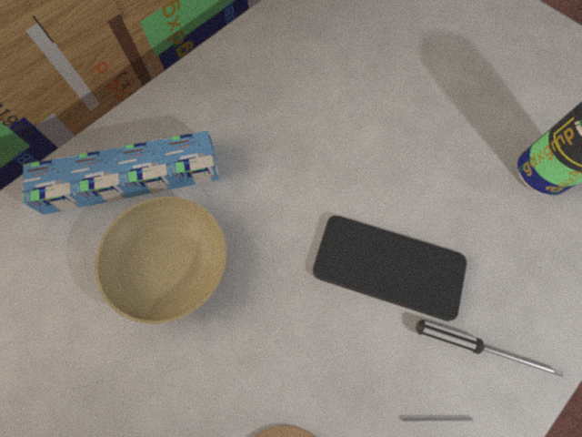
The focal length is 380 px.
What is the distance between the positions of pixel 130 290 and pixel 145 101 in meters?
0.24

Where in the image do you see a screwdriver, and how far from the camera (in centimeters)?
(470,343), 37.0 centimeters

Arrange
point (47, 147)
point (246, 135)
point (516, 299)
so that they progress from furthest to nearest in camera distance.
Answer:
1. point (47, 147)
2. point (246, 135)
3. point (516, 299)

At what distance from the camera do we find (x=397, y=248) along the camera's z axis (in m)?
0.41

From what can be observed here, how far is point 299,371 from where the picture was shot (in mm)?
376

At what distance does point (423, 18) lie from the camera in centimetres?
53.5

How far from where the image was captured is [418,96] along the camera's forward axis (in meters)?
0.49

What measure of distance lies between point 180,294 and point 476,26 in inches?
20.92

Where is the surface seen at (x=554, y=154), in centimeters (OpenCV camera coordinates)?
(27.1, -6.6, 38.8)

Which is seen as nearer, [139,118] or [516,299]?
[516,299]

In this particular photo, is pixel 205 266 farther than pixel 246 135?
No

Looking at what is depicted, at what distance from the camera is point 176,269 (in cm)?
40.6

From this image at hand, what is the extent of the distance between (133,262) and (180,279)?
56mm

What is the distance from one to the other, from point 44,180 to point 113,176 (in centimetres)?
7.3

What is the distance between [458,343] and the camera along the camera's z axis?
371 millimetres

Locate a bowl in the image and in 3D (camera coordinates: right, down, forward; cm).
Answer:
(160, 259), at (-14.2, 4.5, 41.0)

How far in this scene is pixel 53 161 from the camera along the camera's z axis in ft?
1.36

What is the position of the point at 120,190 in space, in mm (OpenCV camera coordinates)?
(-189, -31, 419)

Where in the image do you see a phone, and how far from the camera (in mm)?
(391, 268), 404 mm

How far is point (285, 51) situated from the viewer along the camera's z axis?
514 millimetres
